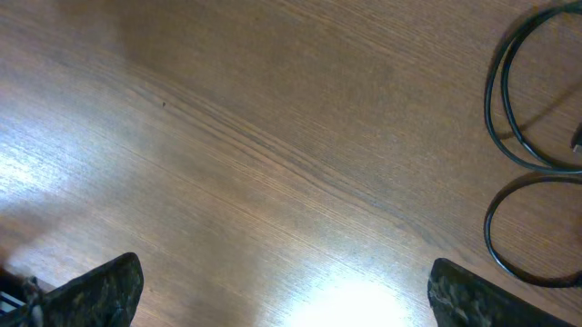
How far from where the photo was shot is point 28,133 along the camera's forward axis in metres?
0.397

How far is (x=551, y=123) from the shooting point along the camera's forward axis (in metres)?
0.339

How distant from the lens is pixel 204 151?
0.378m

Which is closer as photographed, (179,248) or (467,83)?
(467,83)

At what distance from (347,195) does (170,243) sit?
0.244 meters

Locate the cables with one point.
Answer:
(507, 103)

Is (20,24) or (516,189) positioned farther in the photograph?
(20,24)

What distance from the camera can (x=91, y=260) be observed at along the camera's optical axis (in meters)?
0.410

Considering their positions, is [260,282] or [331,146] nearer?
[331,146]

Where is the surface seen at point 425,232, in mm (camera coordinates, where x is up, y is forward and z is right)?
(-86, 364, 169)

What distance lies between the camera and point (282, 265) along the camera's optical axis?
38.5 centimetres

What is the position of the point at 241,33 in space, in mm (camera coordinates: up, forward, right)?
(158, 359, -57)

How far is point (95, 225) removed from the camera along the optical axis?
403 millimetres

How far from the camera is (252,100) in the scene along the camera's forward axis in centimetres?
36.6

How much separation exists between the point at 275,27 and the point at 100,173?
0.980 ft

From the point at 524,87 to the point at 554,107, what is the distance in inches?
1.62

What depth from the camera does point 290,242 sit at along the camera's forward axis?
38.0cm

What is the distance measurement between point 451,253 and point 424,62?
0.236 meters
